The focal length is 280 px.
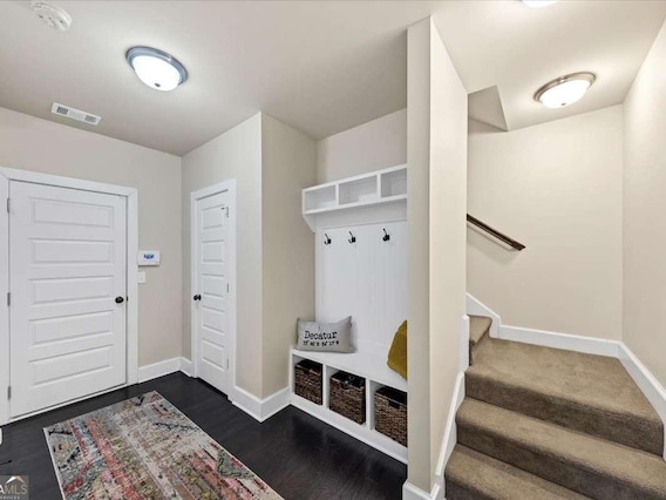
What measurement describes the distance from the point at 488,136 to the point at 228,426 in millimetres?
3558

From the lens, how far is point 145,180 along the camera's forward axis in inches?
123

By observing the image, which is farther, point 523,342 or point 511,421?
point 523,342

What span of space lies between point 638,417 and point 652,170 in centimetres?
142

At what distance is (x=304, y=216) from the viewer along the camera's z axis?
276 centimetres

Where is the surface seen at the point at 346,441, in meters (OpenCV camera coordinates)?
(0.10, 1.42, 2.07)

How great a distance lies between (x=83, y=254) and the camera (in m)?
2.68

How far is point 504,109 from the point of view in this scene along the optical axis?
7.82 feet

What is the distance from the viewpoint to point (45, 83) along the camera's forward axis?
1963mm

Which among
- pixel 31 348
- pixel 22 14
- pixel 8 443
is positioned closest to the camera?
pixel 22 14

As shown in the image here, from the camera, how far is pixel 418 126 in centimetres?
152

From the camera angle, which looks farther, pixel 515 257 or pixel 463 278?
pixel 515 257

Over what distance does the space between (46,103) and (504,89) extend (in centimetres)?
358

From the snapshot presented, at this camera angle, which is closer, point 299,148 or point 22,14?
point 22,14

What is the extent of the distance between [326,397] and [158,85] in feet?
8.51

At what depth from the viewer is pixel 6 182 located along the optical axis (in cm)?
229

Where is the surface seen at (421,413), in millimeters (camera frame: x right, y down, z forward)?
(475, 884, 1515)

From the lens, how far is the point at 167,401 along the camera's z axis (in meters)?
2.60

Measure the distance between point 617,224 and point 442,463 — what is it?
2.33m

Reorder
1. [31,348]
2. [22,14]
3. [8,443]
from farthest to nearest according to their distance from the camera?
[31,348]
[8,443]
[22,14]

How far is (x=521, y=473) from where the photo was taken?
1564mm

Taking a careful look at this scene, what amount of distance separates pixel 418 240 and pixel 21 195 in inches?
129

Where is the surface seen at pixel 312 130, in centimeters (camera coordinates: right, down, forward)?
(-21, -116, 273)
